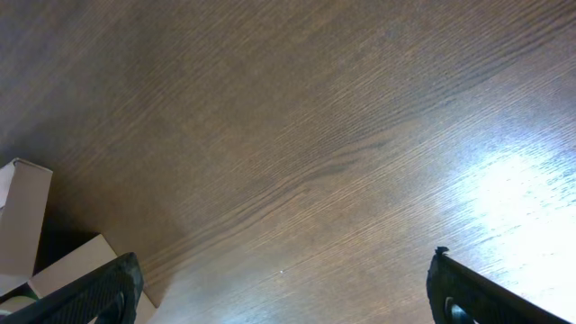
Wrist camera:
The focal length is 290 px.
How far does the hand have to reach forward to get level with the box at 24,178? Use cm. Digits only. 23.0
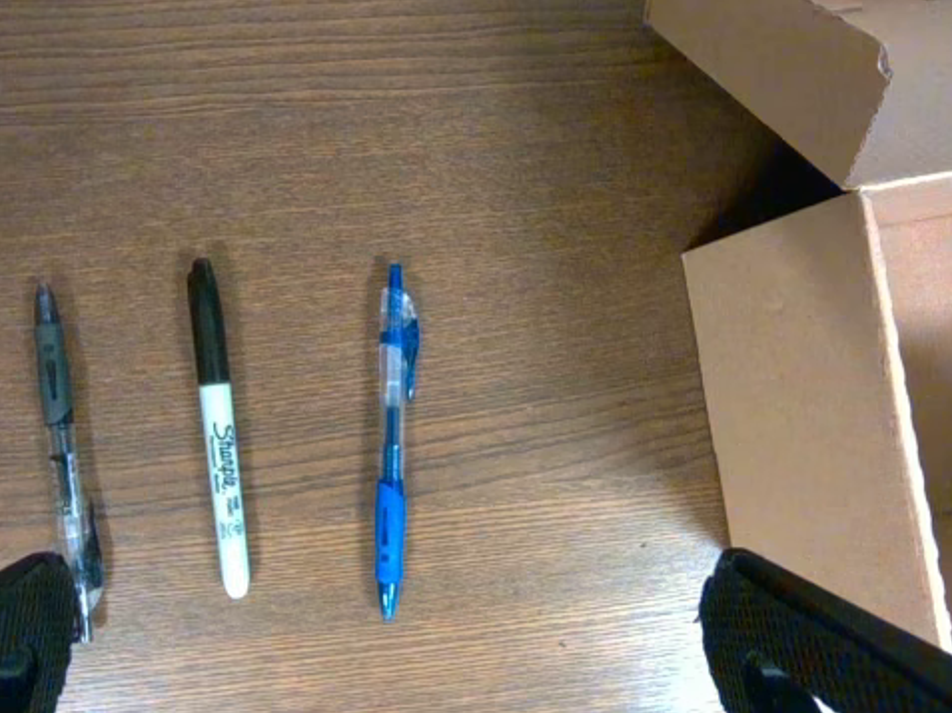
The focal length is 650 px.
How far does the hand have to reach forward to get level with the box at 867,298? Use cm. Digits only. 10.0
